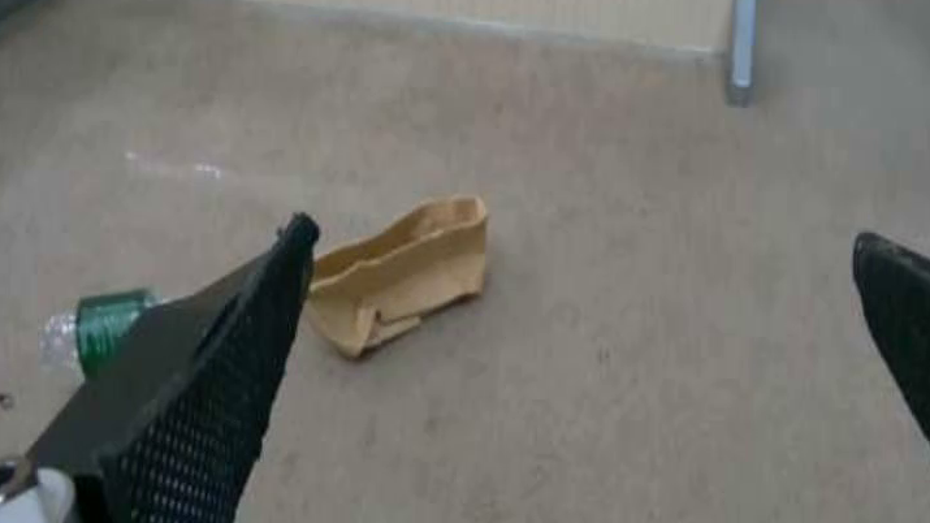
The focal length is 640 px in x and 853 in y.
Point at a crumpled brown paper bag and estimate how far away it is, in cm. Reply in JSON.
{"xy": [405, 269], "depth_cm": 62.0}
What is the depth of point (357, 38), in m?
1.06
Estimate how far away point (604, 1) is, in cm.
107.6
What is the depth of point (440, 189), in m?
0.80
